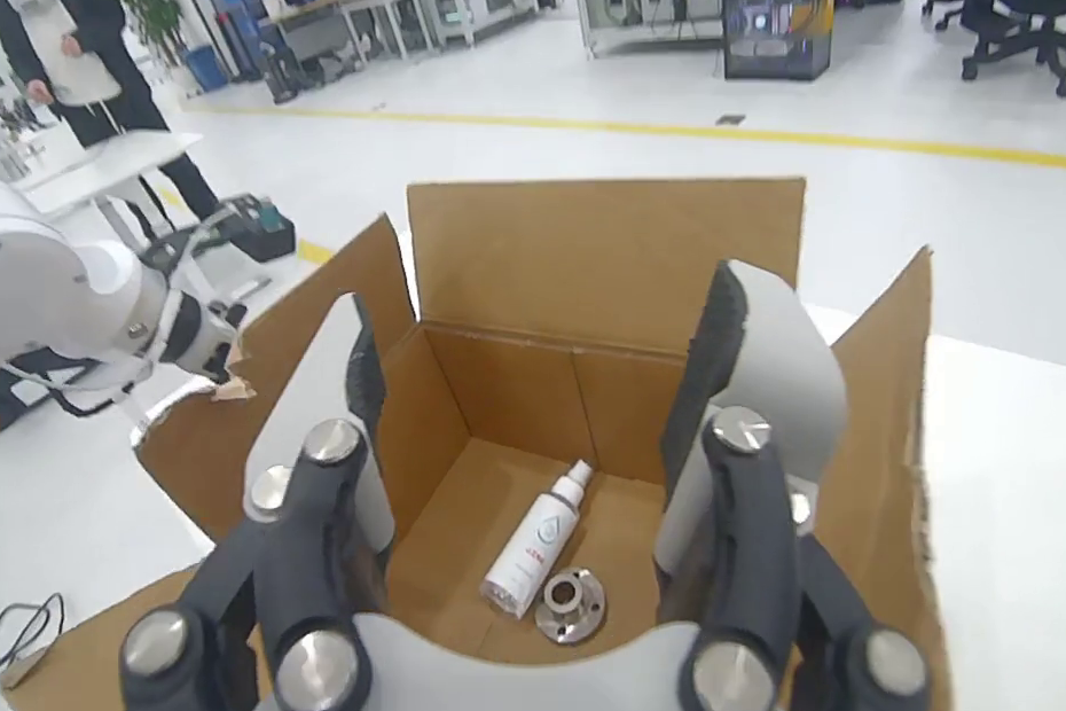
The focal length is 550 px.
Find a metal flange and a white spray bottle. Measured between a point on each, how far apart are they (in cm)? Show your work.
Metal flange: pixel (566, 606), depth ≈ 40.4 cm
White spray bottle: pixel (537, 539), depth ≈ 43.3 cm
Offset in the image plane ≈ 4.4 cm
Depth offset = 43.3 − 40.4 = 2.9 cm
Straight-line distance = √(offset in the image plane² + depth offset²) = √(4.4² + 2.9²) = 5.3 cm
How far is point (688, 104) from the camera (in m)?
2.75
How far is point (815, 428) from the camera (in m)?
0.09
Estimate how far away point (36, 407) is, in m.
1.93
